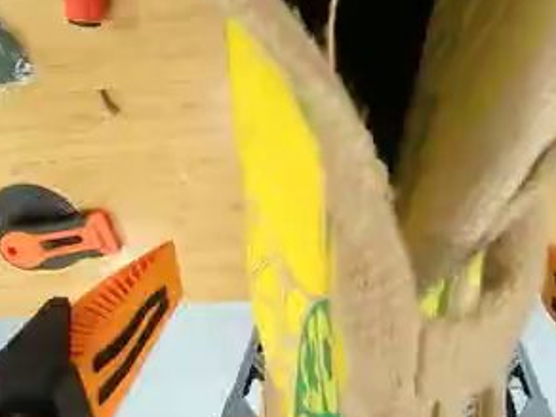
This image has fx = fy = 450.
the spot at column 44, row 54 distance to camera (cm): 38.2
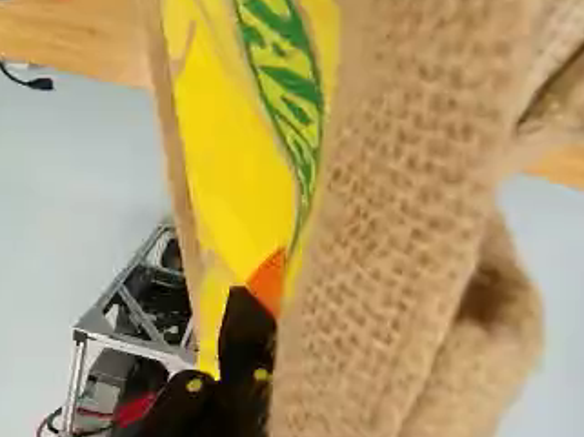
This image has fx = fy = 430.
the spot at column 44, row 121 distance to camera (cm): 114.5
